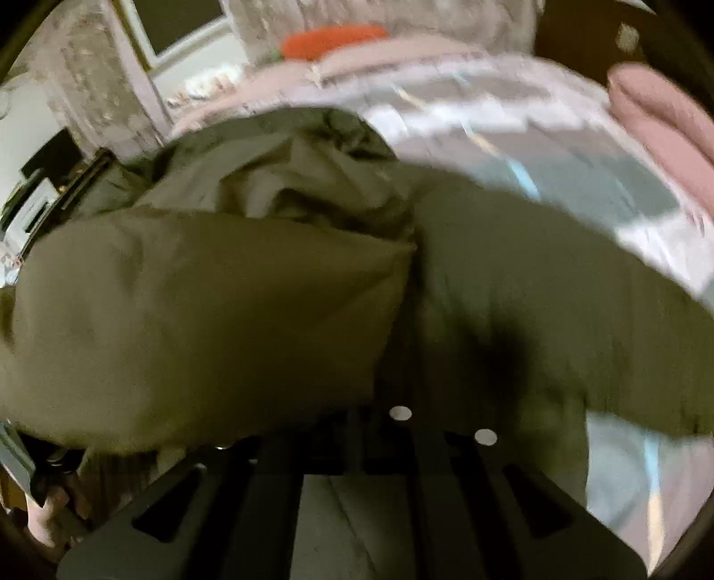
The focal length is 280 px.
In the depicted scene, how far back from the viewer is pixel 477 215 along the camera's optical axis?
0.230 m

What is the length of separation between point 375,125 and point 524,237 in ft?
1.232

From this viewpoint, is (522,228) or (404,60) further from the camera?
(404,60)

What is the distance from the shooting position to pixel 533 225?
0.209 m

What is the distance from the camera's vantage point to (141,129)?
1.006 meters

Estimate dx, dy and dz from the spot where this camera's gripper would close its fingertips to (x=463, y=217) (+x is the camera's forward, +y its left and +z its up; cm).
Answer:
(10.3, -10.0, 10.3)

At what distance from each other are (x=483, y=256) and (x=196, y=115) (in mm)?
1228

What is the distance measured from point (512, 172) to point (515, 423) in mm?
312

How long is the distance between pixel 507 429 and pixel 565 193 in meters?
0.311

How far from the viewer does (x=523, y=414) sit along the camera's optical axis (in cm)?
14.0

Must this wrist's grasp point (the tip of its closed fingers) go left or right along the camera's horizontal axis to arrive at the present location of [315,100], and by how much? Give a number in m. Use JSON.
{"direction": "left", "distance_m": 0.110}

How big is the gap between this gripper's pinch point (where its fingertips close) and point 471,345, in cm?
9.6

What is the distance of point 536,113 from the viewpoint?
1.311ft

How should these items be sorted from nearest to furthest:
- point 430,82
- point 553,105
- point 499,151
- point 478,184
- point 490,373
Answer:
point 490,373, point 478,184, point 499,151, point 553,105, point 430,82

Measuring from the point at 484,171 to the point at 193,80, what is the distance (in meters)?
1.216

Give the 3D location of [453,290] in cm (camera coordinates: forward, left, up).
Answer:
(20.0, -7.6, 0.0)

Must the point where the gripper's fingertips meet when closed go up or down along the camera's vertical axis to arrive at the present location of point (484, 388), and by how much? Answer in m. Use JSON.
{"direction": "down", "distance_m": 0.029}

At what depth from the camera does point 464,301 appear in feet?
0.635

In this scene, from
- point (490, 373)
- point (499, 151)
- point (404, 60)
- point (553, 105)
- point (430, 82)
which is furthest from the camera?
point (404, 60)

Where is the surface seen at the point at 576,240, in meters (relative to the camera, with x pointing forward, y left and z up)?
(0.183, -0.200, 0.045)

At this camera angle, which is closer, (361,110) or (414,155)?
(414,155)

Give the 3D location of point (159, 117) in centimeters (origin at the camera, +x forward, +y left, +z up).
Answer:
(105.1, 111.3, 99.6)

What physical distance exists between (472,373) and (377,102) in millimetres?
616

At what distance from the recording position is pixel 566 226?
0.647 feet

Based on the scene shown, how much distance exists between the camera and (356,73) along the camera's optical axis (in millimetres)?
759

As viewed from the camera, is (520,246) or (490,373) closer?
(490,373)

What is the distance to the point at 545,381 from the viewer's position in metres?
0.141
